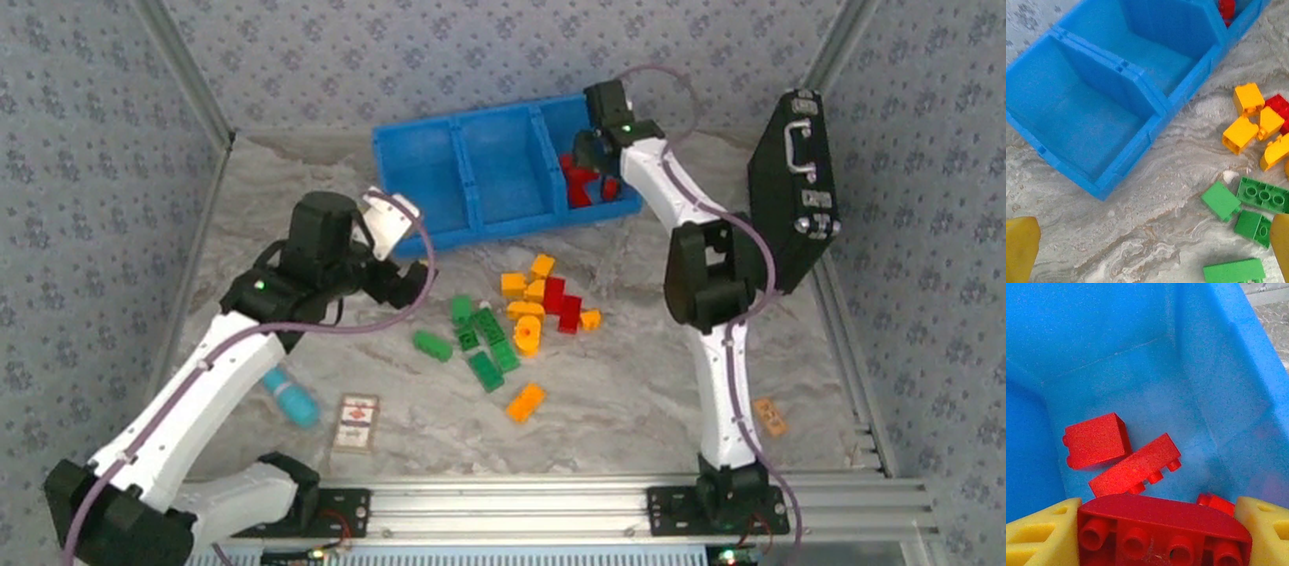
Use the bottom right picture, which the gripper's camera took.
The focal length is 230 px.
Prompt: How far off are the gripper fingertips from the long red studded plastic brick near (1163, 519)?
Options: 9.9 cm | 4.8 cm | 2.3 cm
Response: 2.3 cm

